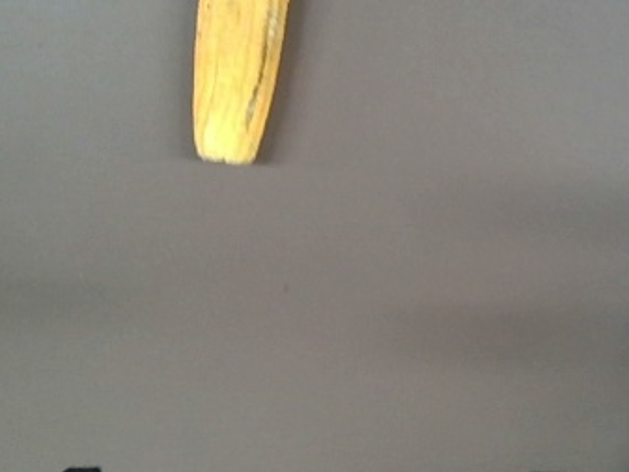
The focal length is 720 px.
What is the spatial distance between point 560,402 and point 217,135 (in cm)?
29.6

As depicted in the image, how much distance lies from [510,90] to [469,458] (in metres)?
0.26

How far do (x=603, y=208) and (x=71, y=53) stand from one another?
349 mm

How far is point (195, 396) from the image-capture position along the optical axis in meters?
0.50

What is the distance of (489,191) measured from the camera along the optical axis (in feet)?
1.51

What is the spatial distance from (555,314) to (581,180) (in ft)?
0.30

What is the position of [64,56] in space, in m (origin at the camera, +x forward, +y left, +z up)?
(0.452, 0.152, 0.110)

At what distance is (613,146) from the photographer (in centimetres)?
44.8

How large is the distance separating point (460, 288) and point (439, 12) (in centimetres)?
17.8

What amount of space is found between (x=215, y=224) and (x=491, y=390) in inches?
8.64

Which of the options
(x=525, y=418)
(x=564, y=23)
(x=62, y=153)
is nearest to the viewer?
(x=564, y=23)

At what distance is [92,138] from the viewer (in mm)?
463

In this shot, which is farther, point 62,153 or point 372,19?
point 62,153

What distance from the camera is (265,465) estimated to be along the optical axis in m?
0.52

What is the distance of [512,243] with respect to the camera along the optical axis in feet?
1.53

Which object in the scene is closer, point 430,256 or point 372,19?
point 372,19

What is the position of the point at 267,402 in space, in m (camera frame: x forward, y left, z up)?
(0.503, 0.031, -0.114)

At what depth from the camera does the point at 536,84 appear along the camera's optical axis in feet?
1.45

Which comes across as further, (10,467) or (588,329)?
(10,467)

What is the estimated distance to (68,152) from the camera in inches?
18.35

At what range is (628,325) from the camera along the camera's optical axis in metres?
0.48

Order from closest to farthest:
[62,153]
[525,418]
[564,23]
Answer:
[564,23]
[62,153]
[525,418]

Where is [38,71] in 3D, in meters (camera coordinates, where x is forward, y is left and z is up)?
(0.455, 0.169, 0.101)
